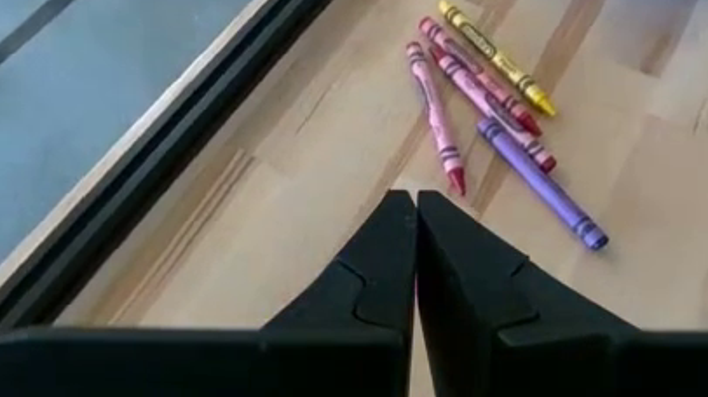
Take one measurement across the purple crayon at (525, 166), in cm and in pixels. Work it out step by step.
Physical size ≈ 7.8 cm
Opposite edges: (482, 121), (602, 247)
Size in the image = √((602 - 482)² + (247 - 121)²) = 174 px
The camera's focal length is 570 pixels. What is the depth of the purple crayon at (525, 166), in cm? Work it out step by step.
Depth = focal length · physical size / size in the image = 570 · 7.8 / 174 = 25.6 cm
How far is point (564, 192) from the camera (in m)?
0.252
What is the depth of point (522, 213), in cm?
25.6
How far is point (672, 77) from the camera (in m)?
0.286
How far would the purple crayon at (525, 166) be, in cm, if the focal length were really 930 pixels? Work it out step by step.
Depth = focal length · physical size / size in the image = 930 · 7.8 / 174 = 41.7 cm
